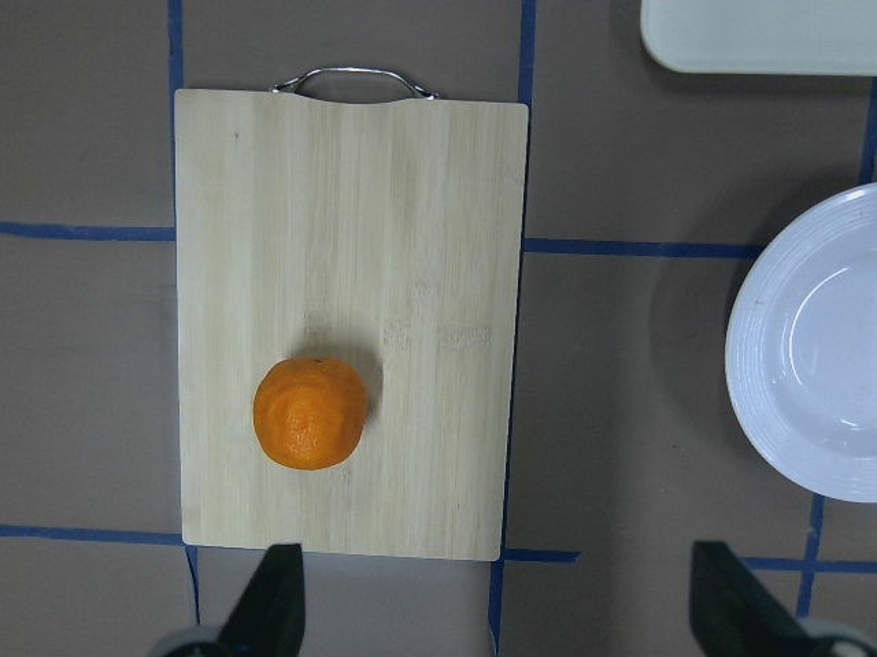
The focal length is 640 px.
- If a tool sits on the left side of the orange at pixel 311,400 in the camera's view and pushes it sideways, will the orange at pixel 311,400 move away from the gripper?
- no
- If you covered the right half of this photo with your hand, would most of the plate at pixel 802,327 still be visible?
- no
